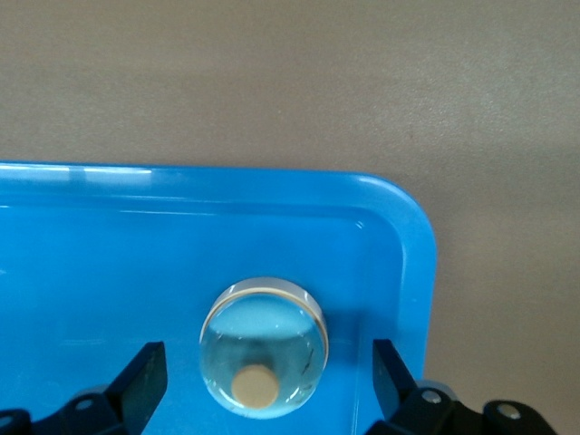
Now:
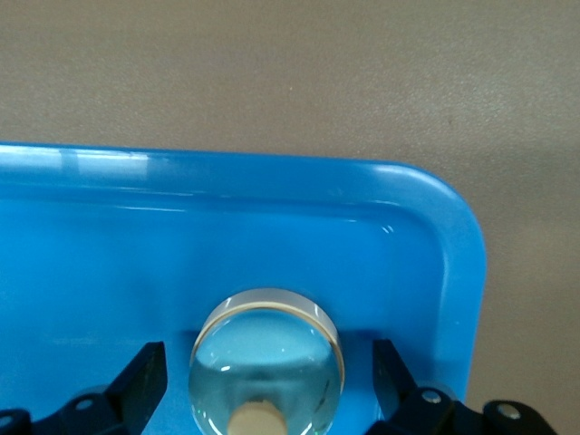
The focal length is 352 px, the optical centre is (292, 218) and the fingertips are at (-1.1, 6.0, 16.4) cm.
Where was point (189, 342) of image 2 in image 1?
[198, 324]
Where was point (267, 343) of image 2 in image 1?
[264, 320]
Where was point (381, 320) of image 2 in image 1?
[357, 301]
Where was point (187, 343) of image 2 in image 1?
[195, 326]
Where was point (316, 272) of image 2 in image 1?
[304, 262]
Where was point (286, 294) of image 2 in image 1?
[279, 282]
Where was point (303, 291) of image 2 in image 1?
[293, 278]
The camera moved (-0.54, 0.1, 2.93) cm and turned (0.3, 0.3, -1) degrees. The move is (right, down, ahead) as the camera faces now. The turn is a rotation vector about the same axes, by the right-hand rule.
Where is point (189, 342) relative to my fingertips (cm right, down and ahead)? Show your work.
Match in image 1: (198, 324)
Lens distortion: small
With the camera's turn undone = (198, 324) rotated by (-0.3, -0.3, 1) degrees = (194, 324)
Disparity in y = 324 - 342 = -18 px
Pixels from centre = 324 - 218 = 106 px
Depth = (focal length * move down - pixels from centre * move ahead) / disparity = (352 * 0.1 - 106 * 2.93) / (-18) = (35.2 - 310.58) / (-18) = -275.38 / (-18) = 15.3 cm
Right of the camera = (x - centre x) * depth / focal length = (189 - 292) * 15.3 / 352 = -4.5 cm
Down from the camera = (y - centre y) * depth / focal length = (342 - 218) * 15.3 / 352 = 5.4 cm
From the fingertips = (right, down, depth) - fingertips = (-4.5, 5.4, 15.3) - (-1.1, 6.0, 16.4) = (-3.4, -0.6, -1.1) cm
If I closed now, would that point be between the fingertips? maybe
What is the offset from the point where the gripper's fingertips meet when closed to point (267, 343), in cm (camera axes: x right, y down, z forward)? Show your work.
Match in image 1: (264, 320)
Lens distortion: small
With the camera's turn undone = (264, 320) rotated by (-0.3, -0.3, 1) degrees = (260, 322)
Disparity in y = 322 - 343 = -21 px
Pixels from centre = 322 - 218 = 104 px
Depth = (focal length * move down - pixels from centre * move ahead) / disparity = (352 * 0.1 - 104 * 2.93) / (-21) = (35.2 - 304.72) / (-21) = -269.52 / (-21) = 12.8 cm
Right of the camera = (x - centre x) * depth / focal length = (267 - 292) * 12.8 / 352 = -0.9 cm
Down from the camera = (y - centre y) * depth / focal length = (343 - 218) * 12.8 / 352 = 4.5 cm
From the fingertips = (right, down, depth) - fingertips = (-0.9, 4.5, 12.8) - (-1.1, 6.0, 16.4) = (0.2, -1.5, -3.6) cm
If I closed now, would that point be between the fingertips? maybe
